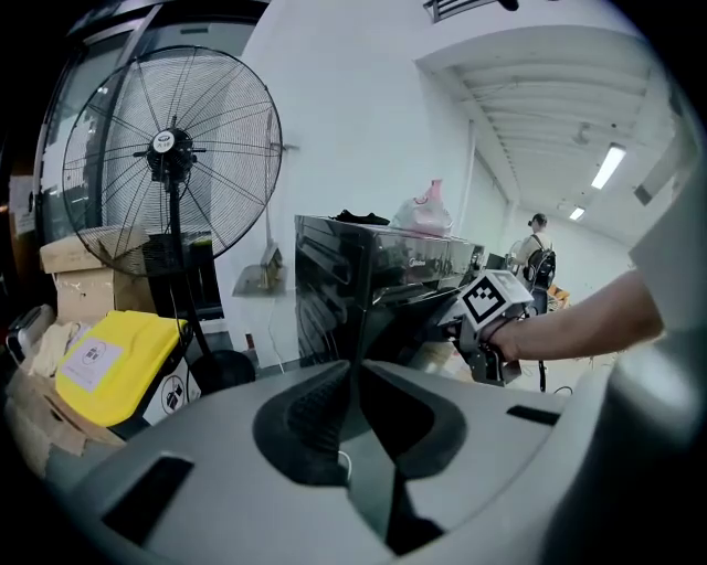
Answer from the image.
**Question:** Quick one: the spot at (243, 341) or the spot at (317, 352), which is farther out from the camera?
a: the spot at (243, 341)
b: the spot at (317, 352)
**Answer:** a

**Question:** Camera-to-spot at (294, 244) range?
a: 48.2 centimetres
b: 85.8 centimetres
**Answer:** b

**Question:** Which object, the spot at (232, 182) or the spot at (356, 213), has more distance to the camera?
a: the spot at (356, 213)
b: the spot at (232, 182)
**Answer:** a

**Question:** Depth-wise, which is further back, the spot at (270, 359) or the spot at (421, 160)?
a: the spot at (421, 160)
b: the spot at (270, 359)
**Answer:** a

